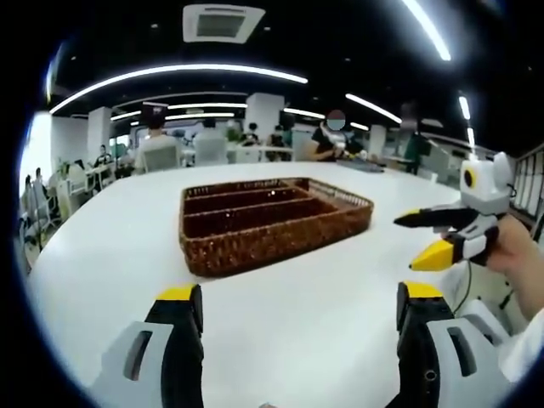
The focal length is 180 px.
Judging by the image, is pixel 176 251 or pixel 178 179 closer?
pixel 176 251

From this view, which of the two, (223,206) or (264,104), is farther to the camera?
(264,104)

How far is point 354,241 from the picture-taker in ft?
0.962

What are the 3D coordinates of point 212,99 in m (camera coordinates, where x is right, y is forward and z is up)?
(-1.982, 3.653, 2.810)

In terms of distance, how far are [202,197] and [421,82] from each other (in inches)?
149.90

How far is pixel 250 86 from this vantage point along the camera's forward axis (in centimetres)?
353.1

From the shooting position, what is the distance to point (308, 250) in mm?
264

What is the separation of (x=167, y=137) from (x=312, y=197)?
1.925 metres

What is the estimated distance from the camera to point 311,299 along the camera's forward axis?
176 mm

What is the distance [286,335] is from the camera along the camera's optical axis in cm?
13.2

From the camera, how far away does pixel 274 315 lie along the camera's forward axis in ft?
0.499

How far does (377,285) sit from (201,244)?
0.215 metres

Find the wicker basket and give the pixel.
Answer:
(273, 223)

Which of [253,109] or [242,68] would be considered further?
[253,109]

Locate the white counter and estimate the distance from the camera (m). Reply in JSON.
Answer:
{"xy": [297, 297], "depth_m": 0.177}

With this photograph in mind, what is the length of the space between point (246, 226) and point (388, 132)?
4.664m

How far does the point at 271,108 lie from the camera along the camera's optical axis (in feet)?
12.463

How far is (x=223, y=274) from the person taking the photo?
19.8 cm

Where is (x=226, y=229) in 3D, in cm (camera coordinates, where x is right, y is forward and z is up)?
(-10.2, 27.2, -3.1)
